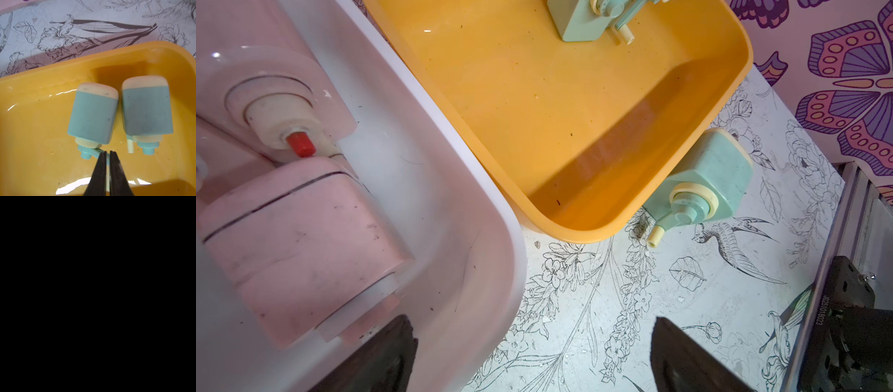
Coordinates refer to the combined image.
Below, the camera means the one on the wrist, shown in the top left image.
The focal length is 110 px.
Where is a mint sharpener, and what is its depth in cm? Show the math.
Pixel: (92, 115)
Opposite edges: (83, 159), (100, 84)
Apparent span = sqrt((100 - 83)^2 + (159 - 84)^2) = 77 px
Physical span ≈ 8.8 cm
Distance = focal length * physical span / apparent span = 110 * 8.8 / 77 = 12.6 cm
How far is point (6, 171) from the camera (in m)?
0.210
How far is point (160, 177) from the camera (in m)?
0.182
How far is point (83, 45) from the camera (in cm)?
23.2
